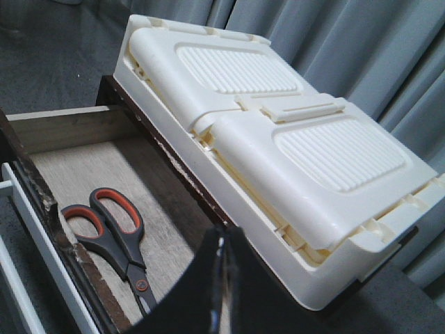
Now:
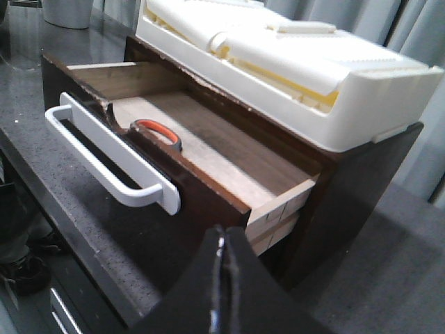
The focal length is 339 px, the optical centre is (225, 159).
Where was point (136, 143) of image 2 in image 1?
[74, 270]
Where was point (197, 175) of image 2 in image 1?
out of view
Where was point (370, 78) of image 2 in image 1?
[371, 253]
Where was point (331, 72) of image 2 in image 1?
[326, 221]
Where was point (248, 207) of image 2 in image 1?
out of view
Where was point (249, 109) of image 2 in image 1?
[224, 222]
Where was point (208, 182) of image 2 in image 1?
out of view
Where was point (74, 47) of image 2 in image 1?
[60, 31]
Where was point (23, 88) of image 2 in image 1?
out of view
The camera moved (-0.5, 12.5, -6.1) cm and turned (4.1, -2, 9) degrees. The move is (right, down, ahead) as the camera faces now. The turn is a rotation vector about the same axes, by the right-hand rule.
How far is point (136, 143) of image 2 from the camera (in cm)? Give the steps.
Same point in image 1: (74, 270)
Lens distortion: small
Corrected for the turn = (74, 270) rotated by (-4.1, 2, -9) degrees = (105, 318)
Shift in y = 318 - 143 = 175 px
Pixels from centre = 318 - 159 = 159 px
Depth = (focal length × move down - pixels from centre × move ahead) / shift = (339 × 12.5 - 159 × (-6.1)) / 175 = (4237.5 - (-969.9)) / 175 = 5207.4 / 175 = 29.8 cm
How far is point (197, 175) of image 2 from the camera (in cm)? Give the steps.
Same point in image 1: out of view, so can't triangulate
Depth by eye ≈ 25.6 cm
